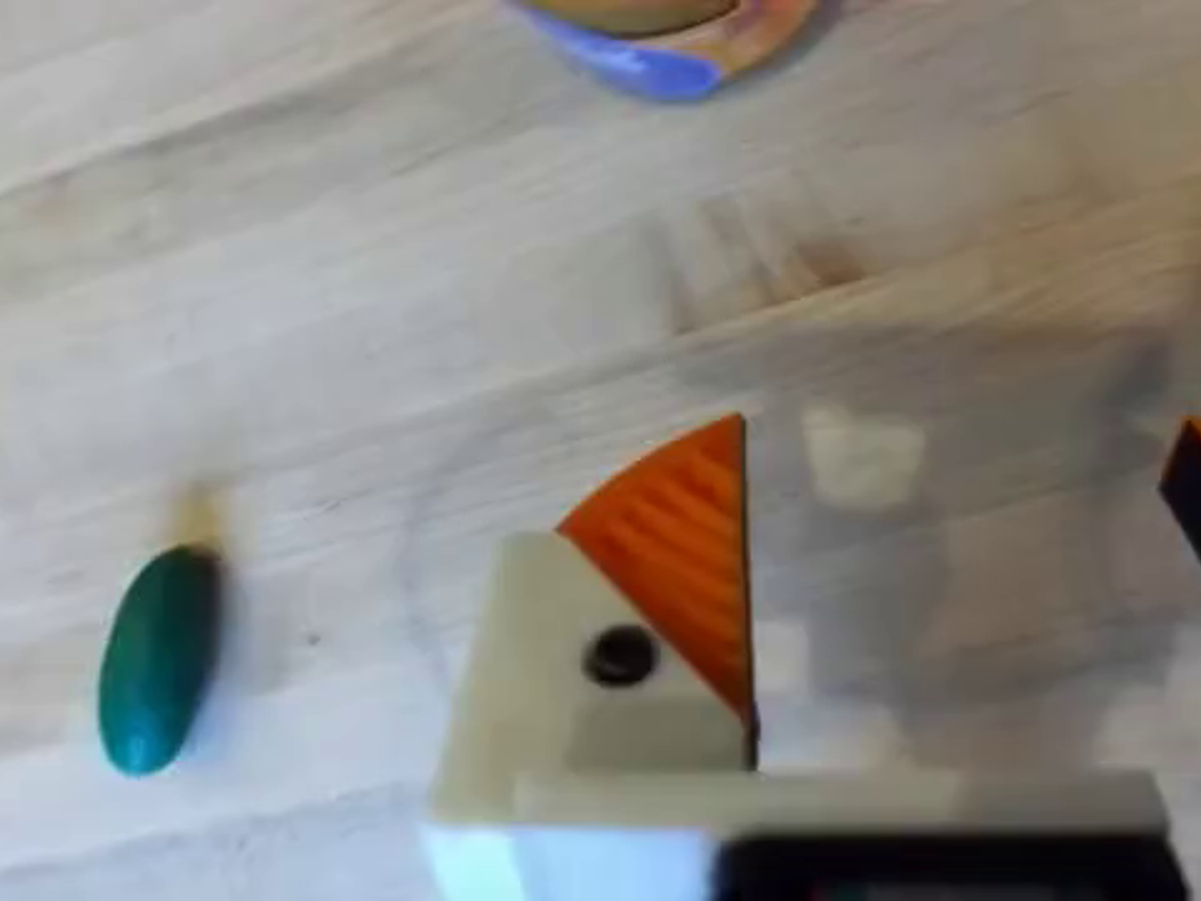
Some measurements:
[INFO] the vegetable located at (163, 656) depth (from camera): 34 cm
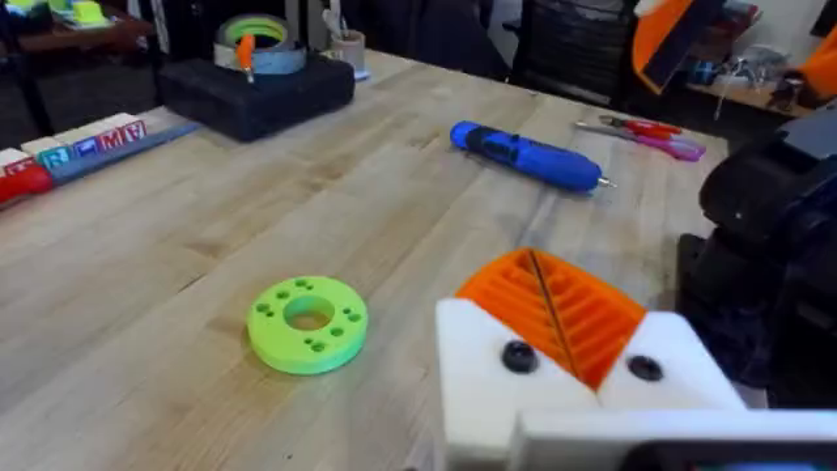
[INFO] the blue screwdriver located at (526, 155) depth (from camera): 61 cm
